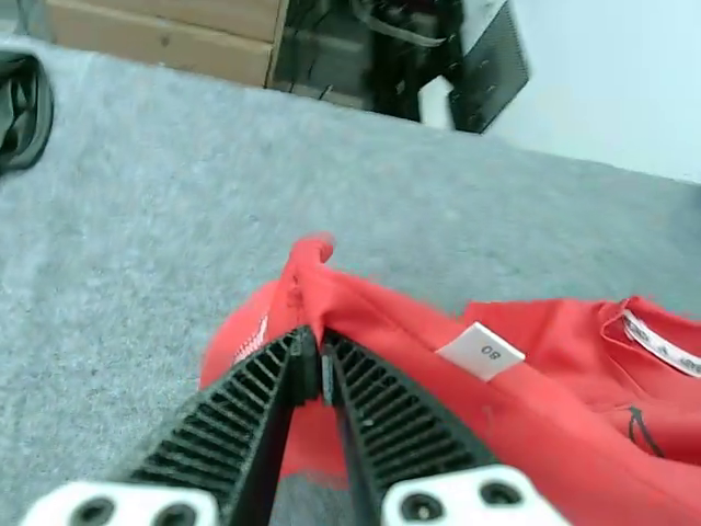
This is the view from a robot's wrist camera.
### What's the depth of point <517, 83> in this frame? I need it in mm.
994mm

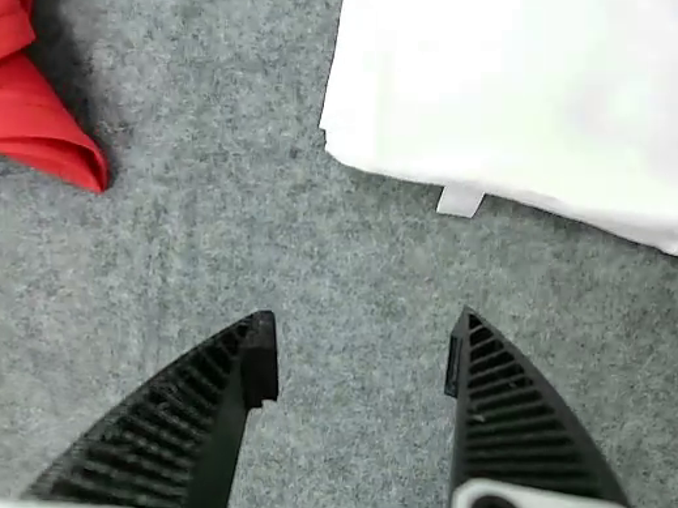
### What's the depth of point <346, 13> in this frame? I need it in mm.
221mm

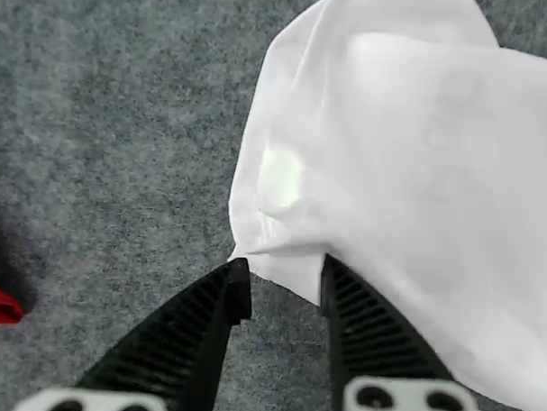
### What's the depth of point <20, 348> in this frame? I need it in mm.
177mm

